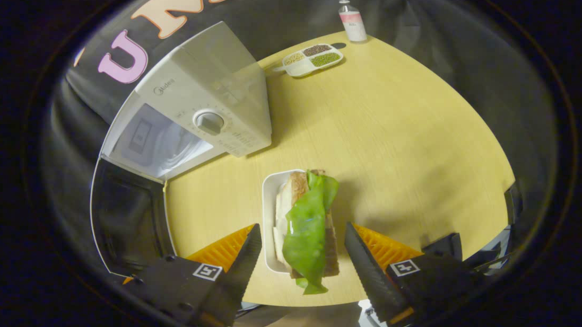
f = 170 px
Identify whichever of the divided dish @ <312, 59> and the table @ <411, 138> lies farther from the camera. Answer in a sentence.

Seen from the camera, of the divided dish @ <312, 59> and the table @ <411, 138> the further one is the divided dish.

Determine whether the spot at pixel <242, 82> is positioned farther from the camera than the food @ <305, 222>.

yes

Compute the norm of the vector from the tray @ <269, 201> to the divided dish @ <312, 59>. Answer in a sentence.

The direct distance between the tray @ <269, 201> and the divided dish @ <312, 59> works out to 390 mm.

